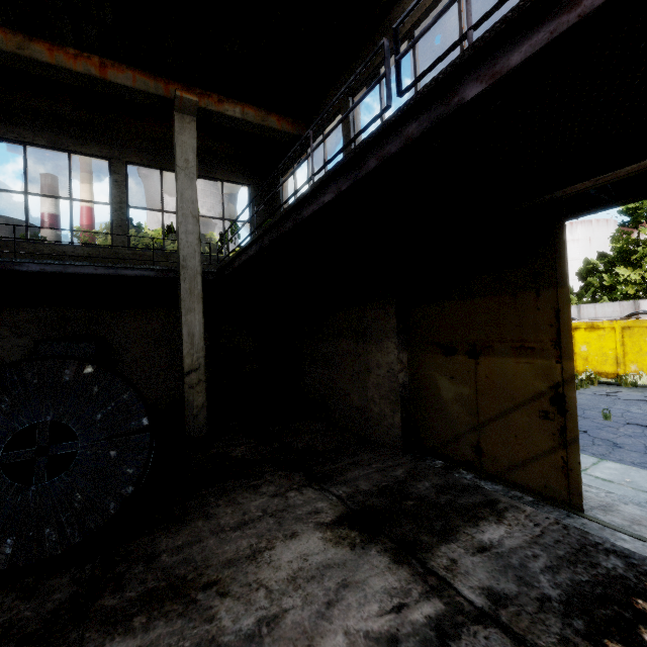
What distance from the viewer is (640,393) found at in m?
11.6

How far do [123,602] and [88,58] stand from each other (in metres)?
9.24

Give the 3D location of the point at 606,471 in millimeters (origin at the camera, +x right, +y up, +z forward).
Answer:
(5118, -2682, 5859)

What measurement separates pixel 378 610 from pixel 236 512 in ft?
7.55

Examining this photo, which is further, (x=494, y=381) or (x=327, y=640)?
(x=494, y=381)

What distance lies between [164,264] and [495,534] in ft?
33.2

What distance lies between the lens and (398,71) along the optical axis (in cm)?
252

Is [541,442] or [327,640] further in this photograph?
[541,442]

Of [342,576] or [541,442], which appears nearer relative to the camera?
[342,576]

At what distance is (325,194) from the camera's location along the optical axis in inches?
145

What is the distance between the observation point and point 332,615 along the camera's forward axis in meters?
2.70

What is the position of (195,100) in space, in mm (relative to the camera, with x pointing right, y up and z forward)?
(-2868, 4998, 7254)

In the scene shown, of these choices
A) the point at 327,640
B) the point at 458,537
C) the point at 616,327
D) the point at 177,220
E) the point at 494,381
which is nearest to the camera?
the point at 327,640

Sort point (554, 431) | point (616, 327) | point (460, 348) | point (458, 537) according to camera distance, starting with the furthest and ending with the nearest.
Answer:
point (616, 327) → point (460, 348) → point (554, 431) → point (458, 537)

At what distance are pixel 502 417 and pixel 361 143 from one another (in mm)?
4192

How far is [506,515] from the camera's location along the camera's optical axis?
157 inches

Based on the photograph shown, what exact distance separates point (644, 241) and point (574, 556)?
26.1m

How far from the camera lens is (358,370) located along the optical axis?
23.9 ft

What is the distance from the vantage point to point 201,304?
749cm

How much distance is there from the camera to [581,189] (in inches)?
149

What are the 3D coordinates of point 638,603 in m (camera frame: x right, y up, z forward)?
(2.61, -2.32, 2.68)

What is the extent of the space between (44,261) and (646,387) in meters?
19.4

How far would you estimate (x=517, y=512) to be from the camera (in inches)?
159
